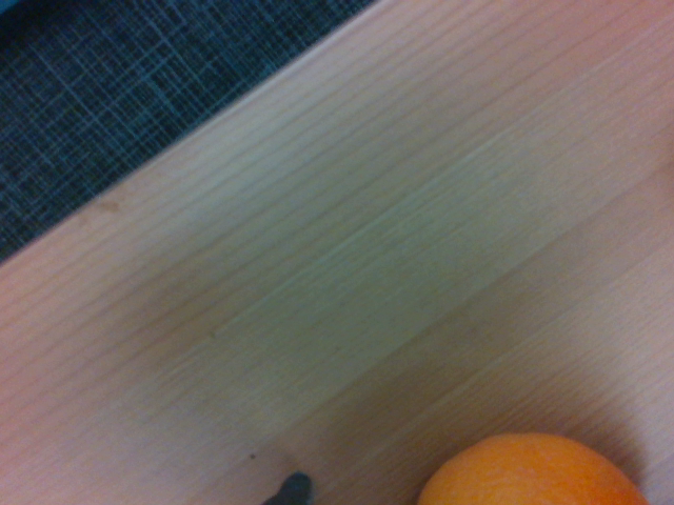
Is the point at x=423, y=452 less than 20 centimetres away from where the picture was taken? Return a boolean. True
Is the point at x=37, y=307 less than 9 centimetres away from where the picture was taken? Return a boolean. False
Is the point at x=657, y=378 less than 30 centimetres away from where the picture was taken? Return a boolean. True
